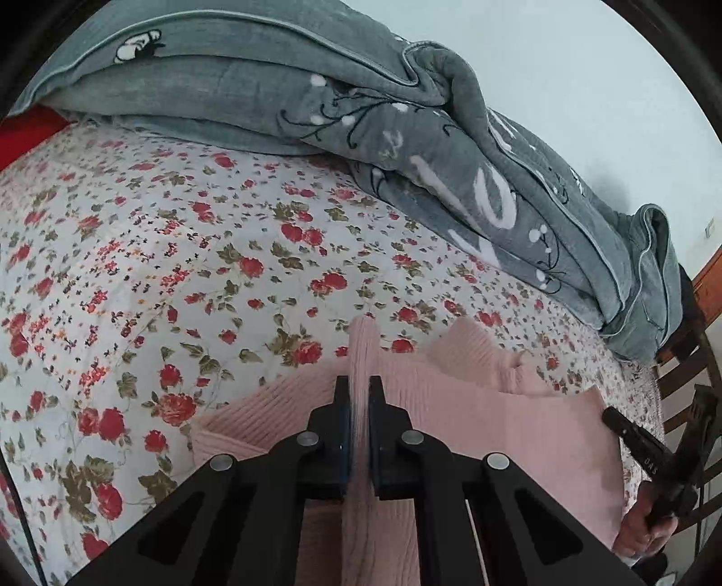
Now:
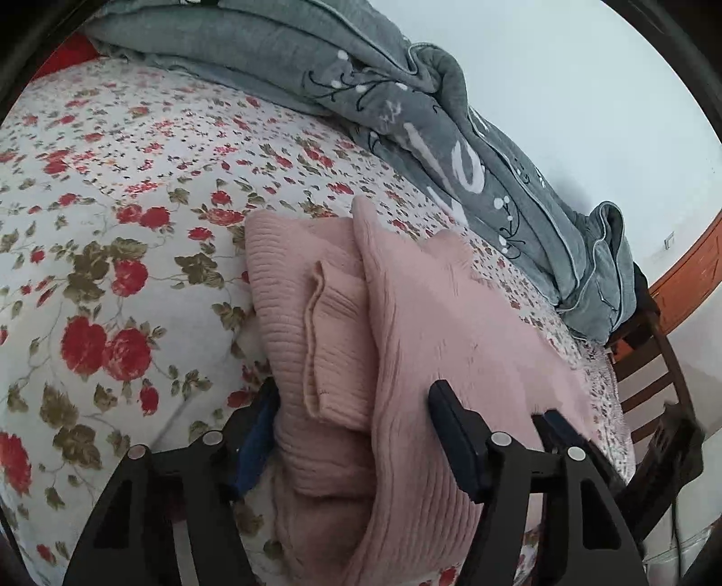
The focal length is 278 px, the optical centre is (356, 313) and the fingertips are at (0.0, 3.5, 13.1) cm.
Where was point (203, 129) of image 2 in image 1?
[149, 247]
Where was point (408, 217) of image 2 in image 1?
[421, 292]
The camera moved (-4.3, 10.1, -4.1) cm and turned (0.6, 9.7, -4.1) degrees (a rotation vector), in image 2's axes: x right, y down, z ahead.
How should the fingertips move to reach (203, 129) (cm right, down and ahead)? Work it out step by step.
Match in image 1: (149, 247)
Lens distortion: noticeable, but triangulation still works here
Without the rotation = (149, 247) rotated by (-0.6, -9.7, 4.1) degrees = (72, 221)
Parallax in x = 72 - 203 = -131 px
Pixels from centre = 72 - 356 = -284 px
Depth = (focal length × move right - pixels from centre × move ahead) / parallax = (278 × (-4.3) - (-284) × (-4.1)) / (-131) = (-1195.4 - 1164.4) / (-131) = -2359.8 / (-131) = 18.0 cm
Right of the camera ≈ -13.8 cm
Down from the camera ≈ -16.6 cm
Offset = (right, down, depth) - fingertips = (-13.8, -16.6, 18.0) - (0.0, 3.5, 13.1) = (-13.8, -20.1, 4.9) cm
Between the fingers? no
